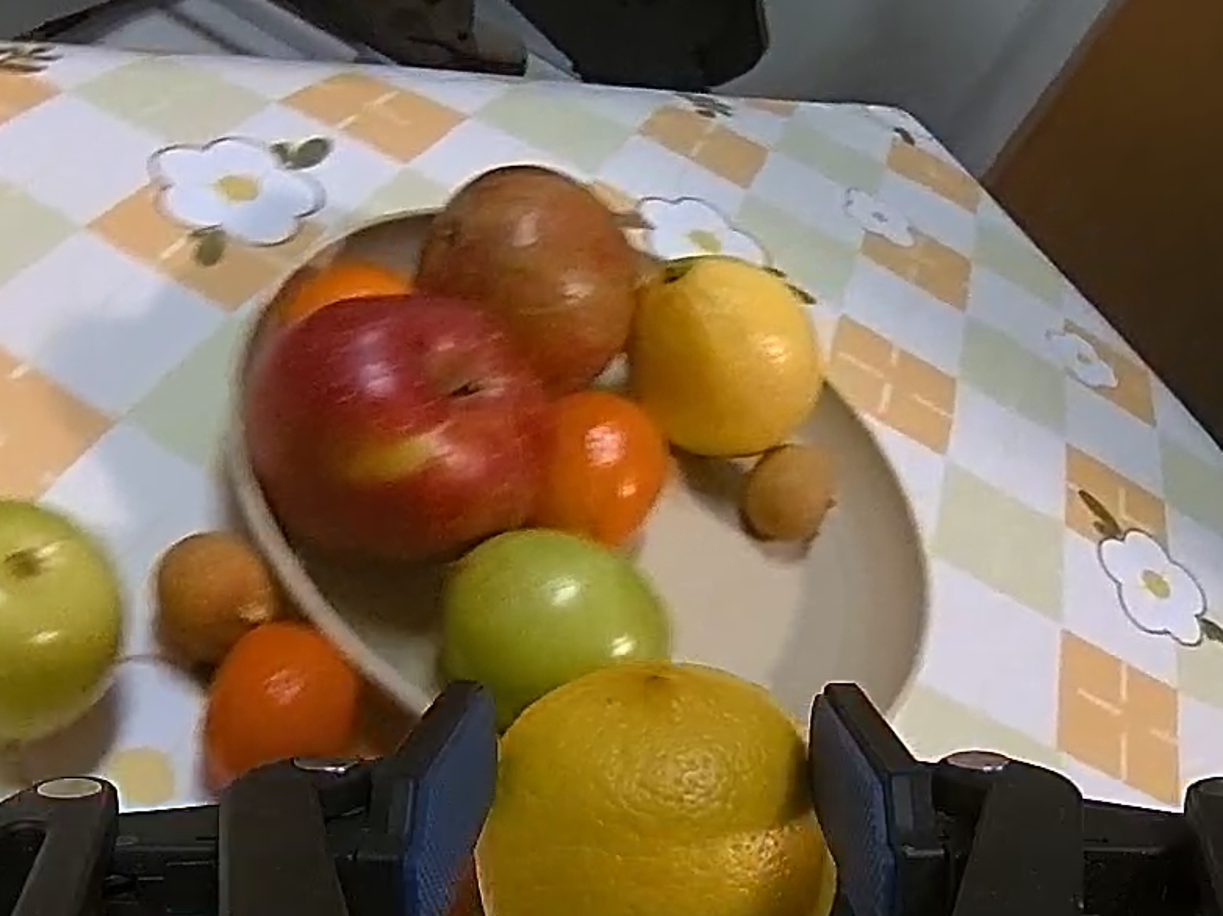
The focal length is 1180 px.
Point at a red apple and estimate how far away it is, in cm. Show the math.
Pixel: (398, 419)
Edges: (244, 428), (546, 428)
Apparent size = 546 - 244 = 302 px
Real size ≈ 6.1 cm
Depth = focal length · real size / apparent size = 1180 · 6.1 / 302 = 23.8 cm
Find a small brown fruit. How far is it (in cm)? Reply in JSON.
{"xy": [215, 590], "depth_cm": 21.1}
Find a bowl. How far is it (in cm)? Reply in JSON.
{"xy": [796, 618], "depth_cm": 30.2}
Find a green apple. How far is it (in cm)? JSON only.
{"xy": [7, 596], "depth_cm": 17.3}
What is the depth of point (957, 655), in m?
0.324
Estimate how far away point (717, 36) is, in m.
1.123
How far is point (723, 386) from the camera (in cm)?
29.6
